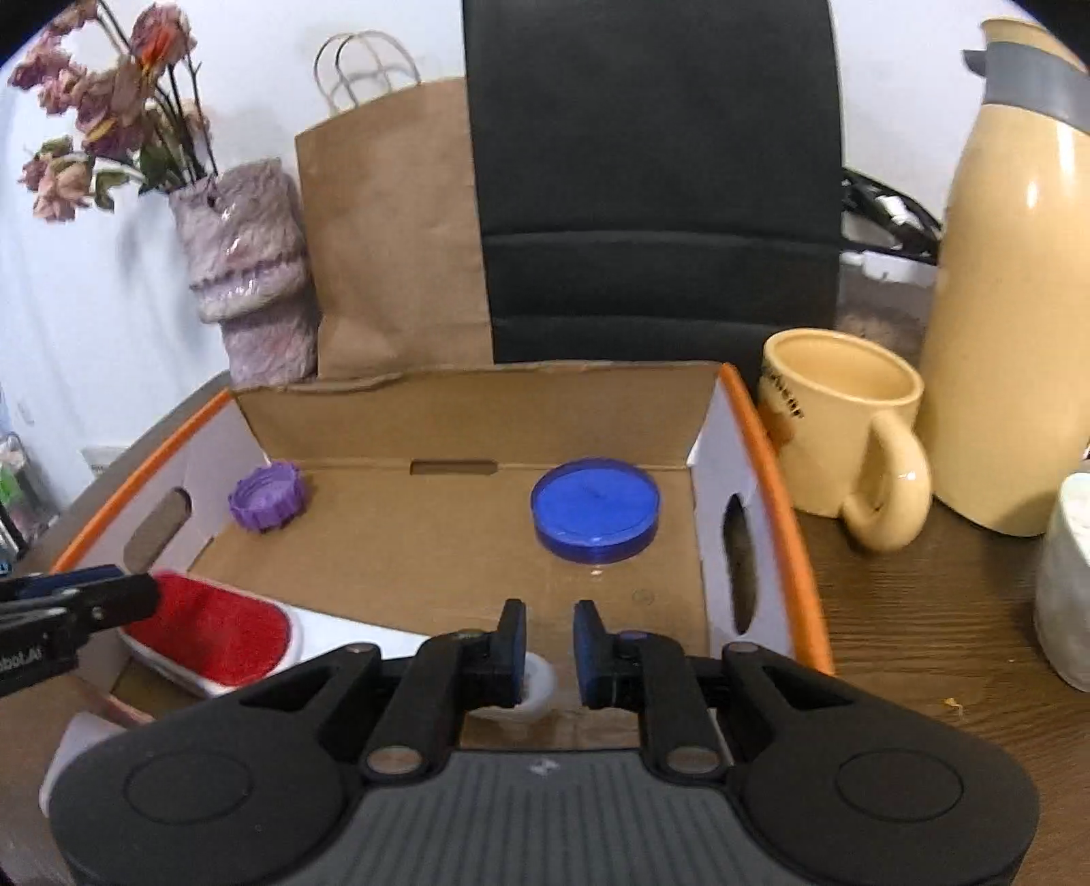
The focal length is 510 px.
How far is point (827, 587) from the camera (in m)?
0.216
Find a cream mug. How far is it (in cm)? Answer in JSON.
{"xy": [838, 422], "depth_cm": 21.7}
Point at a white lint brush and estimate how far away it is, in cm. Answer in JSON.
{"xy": [219, 626], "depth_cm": 18.7}
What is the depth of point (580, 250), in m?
0.319
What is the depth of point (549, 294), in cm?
34.4
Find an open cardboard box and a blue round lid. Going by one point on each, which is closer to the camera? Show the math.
Open cardboard box: pixel (770, 463), depth ≈ 18.0 cm
Blue round lid: pixel (594, 507), depth ≈ 25.5 cm
Depths: 18.0 < 25.5
Answer: open cardboard box
